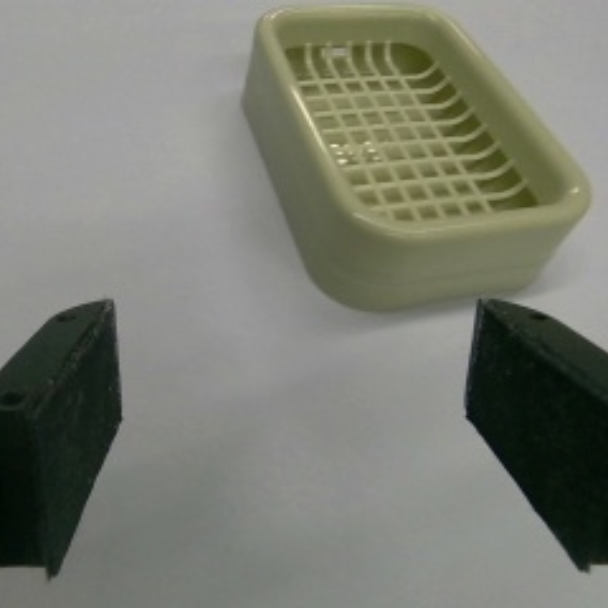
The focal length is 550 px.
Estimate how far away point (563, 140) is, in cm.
23.4
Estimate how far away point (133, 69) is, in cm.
23.6
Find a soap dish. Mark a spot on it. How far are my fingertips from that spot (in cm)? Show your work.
Where the fingertips would meet: pixel (285, 340), depth ≈ 11.4 cm
Soap dish: pixel (429, 183), depth ≈ 18.9 cm
Ahead = object depth - fingertip depth = 18.9 - 11.4 = 7.5 cm
Right of the fingertips ≈ 5.6 cm
Down from the fingertips ≈ -4.9 cm
Total distance = sqrt(ahead^2 + right^2 + down^2) = sqrt(7.5^2 + 5.6^2 + (-4.9)^2) = 10.6 cm
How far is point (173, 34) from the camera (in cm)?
25.4
